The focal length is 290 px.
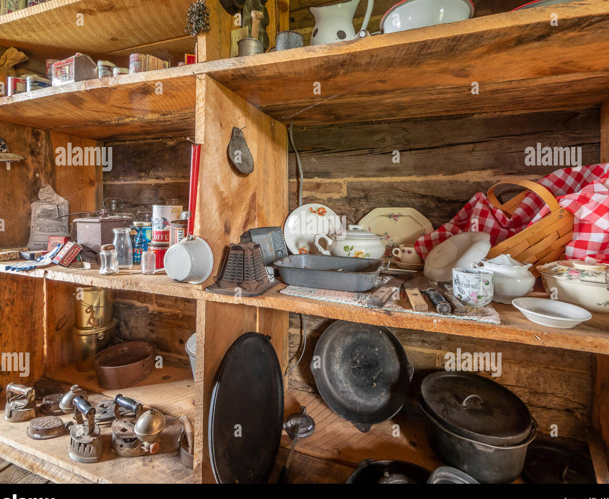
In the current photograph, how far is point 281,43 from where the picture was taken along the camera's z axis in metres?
0.77

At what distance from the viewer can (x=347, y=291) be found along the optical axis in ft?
2.54

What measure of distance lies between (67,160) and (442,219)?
1.82 m

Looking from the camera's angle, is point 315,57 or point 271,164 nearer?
point 315,57

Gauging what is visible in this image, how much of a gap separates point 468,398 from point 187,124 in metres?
1.46

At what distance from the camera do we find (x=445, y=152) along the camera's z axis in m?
1.04

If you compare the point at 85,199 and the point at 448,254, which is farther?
the point at 85,199

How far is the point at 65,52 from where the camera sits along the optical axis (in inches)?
54.3

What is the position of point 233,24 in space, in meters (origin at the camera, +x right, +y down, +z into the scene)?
(-0.22, -0.70, 0.93)

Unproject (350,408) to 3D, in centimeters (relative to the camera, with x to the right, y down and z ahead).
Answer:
(18, 62, 114)

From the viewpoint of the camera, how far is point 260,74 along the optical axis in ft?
2.57

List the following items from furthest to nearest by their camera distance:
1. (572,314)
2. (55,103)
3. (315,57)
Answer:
1. (55,103)
2. (315,57)
3. (572,314)

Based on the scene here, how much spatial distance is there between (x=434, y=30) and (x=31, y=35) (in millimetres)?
1527

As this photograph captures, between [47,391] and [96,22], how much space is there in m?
1.54

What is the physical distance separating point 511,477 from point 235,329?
35.3 inches

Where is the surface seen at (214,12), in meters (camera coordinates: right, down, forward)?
(-0.25, -0.66, 0.83)

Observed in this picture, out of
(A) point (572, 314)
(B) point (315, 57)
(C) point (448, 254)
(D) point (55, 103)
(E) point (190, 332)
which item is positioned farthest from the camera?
(E) point (190, 332)

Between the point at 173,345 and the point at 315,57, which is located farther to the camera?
the point at 173,345

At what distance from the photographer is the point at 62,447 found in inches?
41.8

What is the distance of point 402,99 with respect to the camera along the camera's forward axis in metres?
0.90

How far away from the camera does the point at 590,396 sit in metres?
0.92

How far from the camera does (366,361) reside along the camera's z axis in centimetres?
113

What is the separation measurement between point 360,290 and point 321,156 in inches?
26.6
